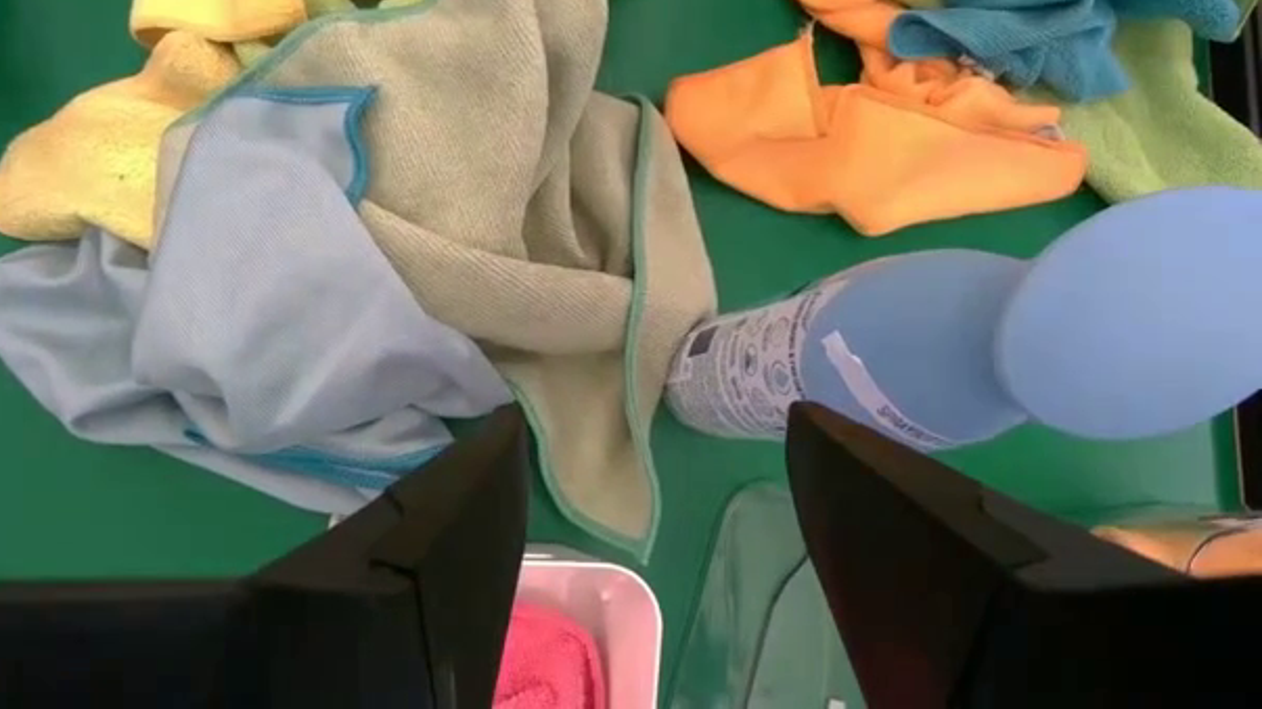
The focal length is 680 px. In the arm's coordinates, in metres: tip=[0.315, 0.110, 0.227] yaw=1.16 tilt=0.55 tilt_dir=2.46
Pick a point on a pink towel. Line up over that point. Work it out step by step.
Pink towel: pixel (553, 678)
Going straight down, the gripper lands at: (533, 447)
Error right in the picture ≈ 0.009 m
Error up in the picture ≈ -0.100 m
Picture right, in the arm's axes = (cos(yaw), sin(yaw)) = (cos(1.16), sin(1.16)) = (0.399, 0.917)
Picture up, in the arm's axes = (-sin(yaw), cos(yaw)) = (-0.917, 0.399)
Move = error right * picture right + error up * picture up = 0.009 * (0.399, 0.917) + (-0.100) * (-0.917, 0.399) = (0.095, -0.032) m
Goal = tip + move = (0.315, 0.110) + (0.095, -0.032) = (0.410, 0.078) m
Length of the move = sqrt(0.095^2 + (-0.032)^2) = 0.100 m
Lined up before moving (within 0.02 m)? 0.100 >= 0.02, so no
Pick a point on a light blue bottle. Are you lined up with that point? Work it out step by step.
Light blue bottle: pixel (953, 344)
Going straight down, the gripper lands at: (533, 447)
Error right in the picture ≈ 0.083 m
Error up in the picture ≈ 0.025 m
Picture right, in the arm's axes = (cos(yaw), sin(yaw)) = (cos(1.16), sin(1.16)) = (0.399, 0.917)
Picture up, in the arm's axes = (-sin(yaw), cos(yaw)) = (-0.917, 0.399)
Move = error right * picture right + error up * picture up = 0.083 * (0.399, 0.917) + 0.025 * (-0.917, 0.399) = (0.010, 0.086) m
Goal = tip + move = (0.315, 0.110) + (0.010, 0.086) = (0.325, 0.196) m
Length of the move = sqrt(0.010^2 + 0.086^2) = 0.087 m
Lined up (within 0.02 m)? 0.087 >= 0.02, so no
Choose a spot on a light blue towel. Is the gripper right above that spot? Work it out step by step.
Light blue towel: pixel (1037, 9)
Going straight down, the gripper lands at: (533, 447)
Error right in the picture ≈ 0.252 m
Error up in the picture ≈ 0.226 m
Picture right, in the arm's axes = (cos(yaw), sin(yaw)) = (cos(1.16), sin(1.16)) = (0.399, 0.917)
Picture up, in the arm's axes = (-sin(yaw), cos(yaw)) = (-0.917, 0.399)
Move = error right * picture right + error up * picture up = 0.252 * (0.399, 0.917) + 0.226 * (-0.917, 0.399) = (-0.107, 0.321) m
Goal = tip + move = (0.315, 0.110) + (-0.107, 0.321) = (0.208, 0.431) m
Length of the move = sqrt((-0.107)^2 + 0.321^2) = 0.338 m
Lined up (within 0.02 m)? 0.338 >= 0.02, so no
